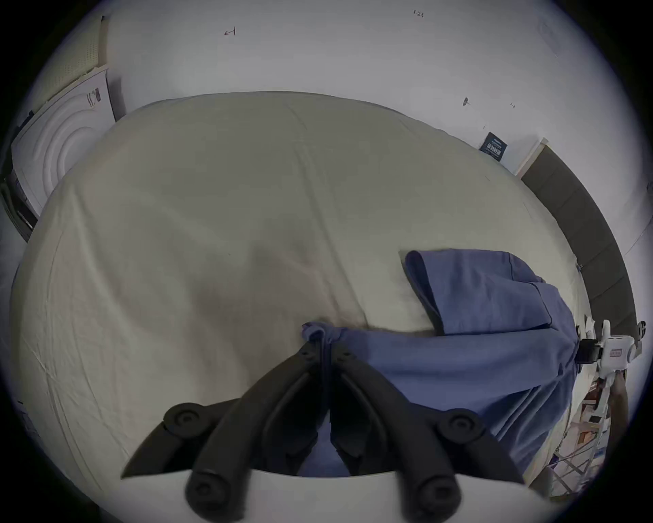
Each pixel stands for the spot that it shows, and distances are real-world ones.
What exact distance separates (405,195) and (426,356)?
0.633ft

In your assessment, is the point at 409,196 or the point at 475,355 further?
the point at 409,196

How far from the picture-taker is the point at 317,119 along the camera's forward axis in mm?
335

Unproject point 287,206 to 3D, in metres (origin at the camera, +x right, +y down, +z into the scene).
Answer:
(-0.038, -0.054, 0.178)

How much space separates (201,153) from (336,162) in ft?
0.640

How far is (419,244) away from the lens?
0.615ft

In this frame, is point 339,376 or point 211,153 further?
point 211,153

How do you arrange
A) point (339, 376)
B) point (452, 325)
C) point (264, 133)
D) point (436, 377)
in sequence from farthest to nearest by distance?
point (264, 133)
point (452, 325)
point (436, 377)
point (339, 376)

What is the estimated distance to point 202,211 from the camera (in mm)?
157

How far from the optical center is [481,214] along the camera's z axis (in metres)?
0.266

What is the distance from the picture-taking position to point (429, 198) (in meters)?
0.242

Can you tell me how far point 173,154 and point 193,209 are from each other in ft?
0.530

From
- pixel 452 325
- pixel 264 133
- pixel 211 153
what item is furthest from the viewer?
pixel 264 133

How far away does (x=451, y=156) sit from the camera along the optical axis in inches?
15.78

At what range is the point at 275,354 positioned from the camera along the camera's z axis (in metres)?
0.115

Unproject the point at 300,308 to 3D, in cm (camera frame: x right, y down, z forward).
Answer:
(-1.8, 3.2, 13.3)

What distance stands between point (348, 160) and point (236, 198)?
0.541 ft

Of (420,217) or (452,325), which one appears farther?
(420,217)

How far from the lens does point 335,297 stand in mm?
142

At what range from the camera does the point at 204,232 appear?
0.481 feet

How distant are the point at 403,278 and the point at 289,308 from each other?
0.100 metres

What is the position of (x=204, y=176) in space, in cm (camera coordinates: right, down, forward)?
(-14.3, -10.1, 18.3)

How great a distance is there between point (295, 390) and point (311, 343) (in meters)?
0.038
